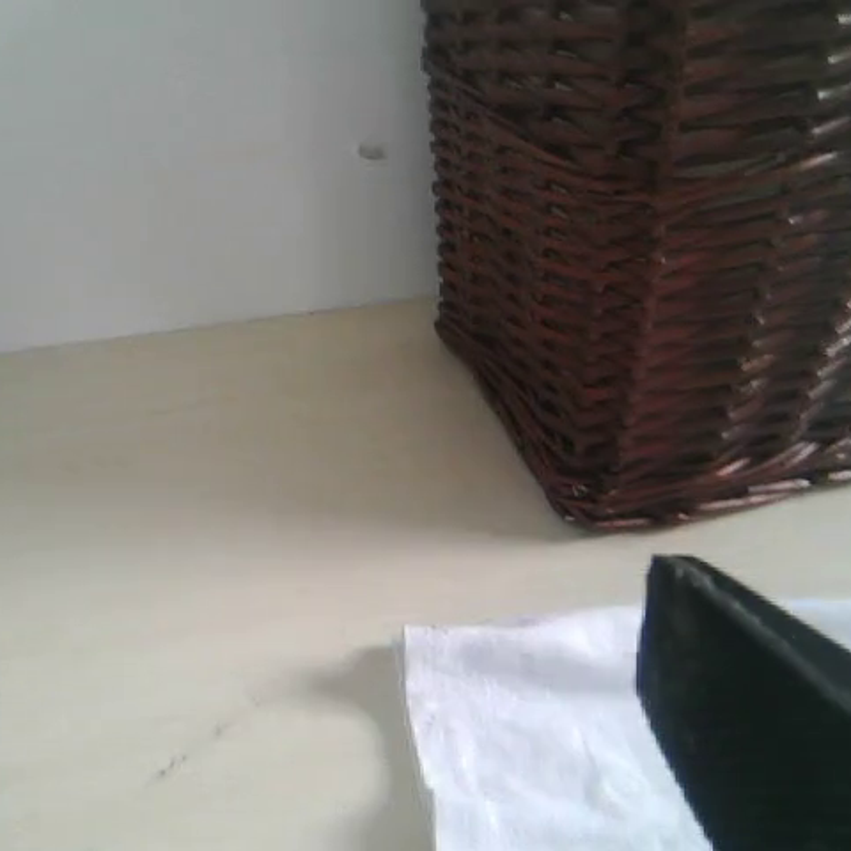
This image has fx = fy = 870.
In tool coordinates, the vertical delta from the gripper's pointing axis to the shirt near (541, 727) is 19 cm down.
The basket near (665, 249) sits 29 cm from the gripper's fingertips.
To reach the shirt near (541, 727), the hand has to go right.
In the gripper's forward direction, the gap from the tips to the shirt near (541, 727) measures 20 cm.
